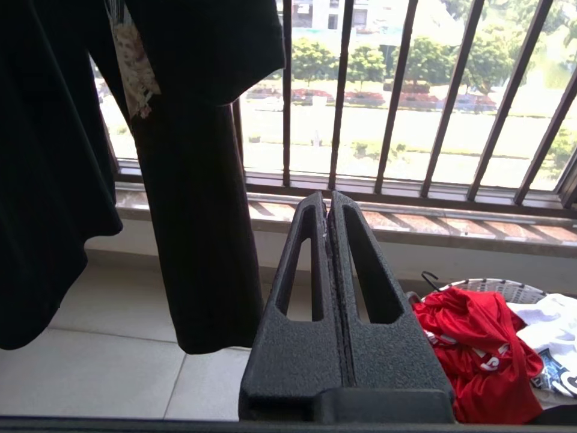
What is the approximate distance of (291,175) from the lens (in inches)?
43.45

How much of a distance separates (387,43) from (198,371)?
91.1cm

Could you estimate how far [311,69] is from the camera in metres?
0.905

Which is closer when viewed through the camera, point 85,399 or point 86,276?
point 85,399

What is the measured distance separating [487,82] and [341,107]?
329 millimetres

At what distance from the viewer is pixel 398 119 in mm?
962

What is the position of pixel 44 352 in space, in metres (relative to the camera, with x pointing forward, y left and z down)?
(1.044, 0.656, 0.364)

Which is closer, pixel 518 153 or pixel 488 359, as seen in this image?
pixel 488 359

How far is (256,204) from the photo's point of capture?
110.3cm

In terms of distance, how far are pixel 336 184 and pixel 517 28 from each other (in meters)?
0.533

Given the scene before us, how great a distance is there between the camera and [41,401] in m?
0.953

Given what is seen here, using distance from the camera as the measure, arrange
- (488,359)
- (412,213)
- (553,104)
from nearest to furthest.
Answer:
(488,359), (553,104), (412,213)

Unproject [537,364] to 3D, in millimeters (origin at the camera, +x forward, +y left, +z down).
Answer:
(633, -408, 242)

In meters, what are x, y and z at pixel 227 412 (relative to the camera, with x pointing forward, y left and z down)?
(0.942, 0.149, 0.474)

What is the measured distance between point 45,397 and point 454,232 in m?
1.111

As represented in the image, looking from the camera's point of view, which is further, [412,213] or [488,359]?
[412,213]

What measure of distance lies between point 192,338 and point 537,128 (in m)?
0.922

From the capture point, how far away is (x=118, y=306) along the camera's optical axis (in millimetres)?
1150

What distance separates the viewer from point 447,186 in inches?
42.09

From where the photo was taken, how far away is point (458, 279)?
1126mm

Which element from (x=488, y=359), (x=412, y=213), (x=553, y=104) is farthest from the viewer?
(x=412, y=213)

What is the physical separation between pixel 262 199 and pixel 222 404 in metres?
0.536

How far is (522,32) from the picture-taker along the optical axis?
801 millimetres
